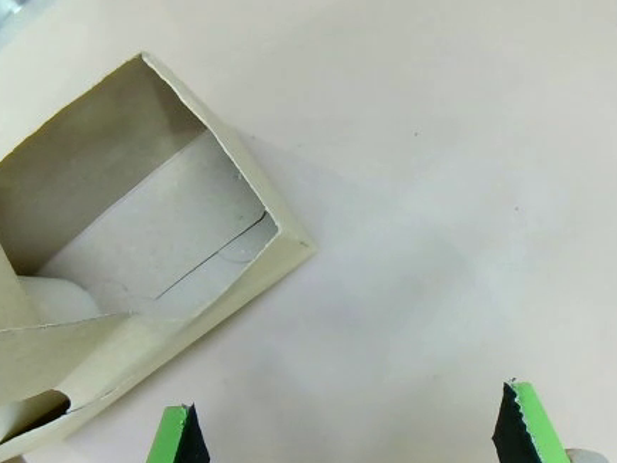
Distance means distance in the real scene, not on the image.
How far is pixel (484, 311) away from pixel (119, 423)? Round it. 19 cm
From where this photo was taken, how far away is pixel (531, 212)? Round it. 23 cm
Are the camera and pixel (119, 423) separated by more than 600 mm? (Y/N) N
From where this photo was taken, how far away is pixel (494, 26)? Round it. 25 cm
